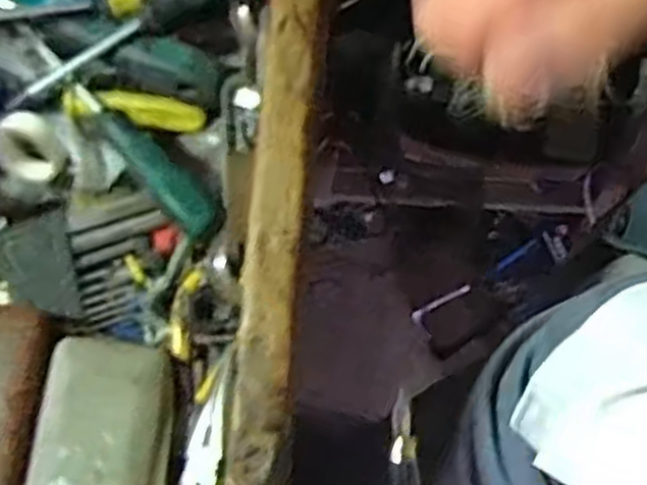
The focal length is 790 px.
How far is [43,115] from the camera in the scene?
415 mm

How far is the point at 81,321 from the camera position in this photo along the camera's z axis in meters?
0.403

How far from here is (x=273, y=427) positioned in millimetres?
298

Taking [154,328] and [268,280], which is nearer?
[268,280]

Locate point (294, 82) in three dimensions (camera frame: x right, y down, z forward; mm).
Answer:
(-11, -64, 333)

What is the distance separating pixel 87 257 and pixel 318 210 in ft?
2.120

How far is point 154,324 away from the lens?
15.92 inches

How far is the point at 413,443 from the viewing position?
0.242 m

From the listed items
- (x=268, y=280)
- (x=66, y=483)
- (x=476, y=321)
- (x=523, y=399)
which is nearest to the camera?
(x=268, y=280)

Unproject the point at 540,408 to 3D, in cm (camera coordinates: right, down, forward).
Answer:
(11.0, 8.3, 38.5)

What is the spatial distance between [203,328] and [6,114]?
0.459ft

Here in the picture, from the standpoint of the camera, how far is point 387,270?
1.060 m

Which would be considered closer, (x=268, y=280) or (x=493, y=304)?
(x=268, y=280)

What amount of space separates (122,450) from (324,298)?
0.701 metres

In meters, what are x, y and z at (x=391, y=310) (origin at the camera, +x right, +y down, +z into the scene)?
(0.092, 0.092, 1.055)

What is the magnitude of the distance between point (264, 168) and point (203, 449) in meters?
0.137

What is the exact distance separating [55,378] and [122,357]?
0.099 ft

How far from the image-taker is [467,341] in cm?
100.0

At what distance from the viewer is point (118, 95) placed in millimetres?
420

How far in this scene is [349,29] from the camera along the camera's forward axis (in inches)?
36.97

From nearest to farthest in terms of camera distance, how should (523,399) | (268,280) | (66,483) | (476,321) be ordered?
(268,280) → (66,483) → (523,399) → (476,321)

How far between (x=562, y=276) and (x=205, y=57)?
71.7cm
